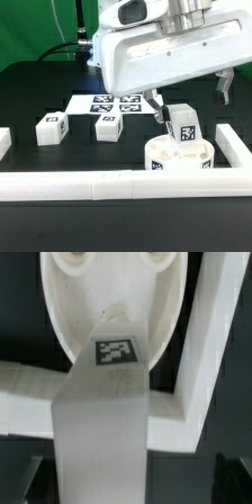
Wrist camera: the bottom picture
Seen from the camera, of the seat near (113, 297) and point (106, 376) the further one is the seat near (113, 297).
Between point (62, 295) and point (119, 432), the more distant from the lens is point (62, 295).
Seen from the camera, the leg near (104, 410) lies at a depth of 66 mm.
In camera coordinates, point (117, 308) has a depth of 150 mm.
Point (70, 445) is at a depth of 67 mm.
The estimated distance from the leg near (104, 410) to point (117, 308) is 92 mm.
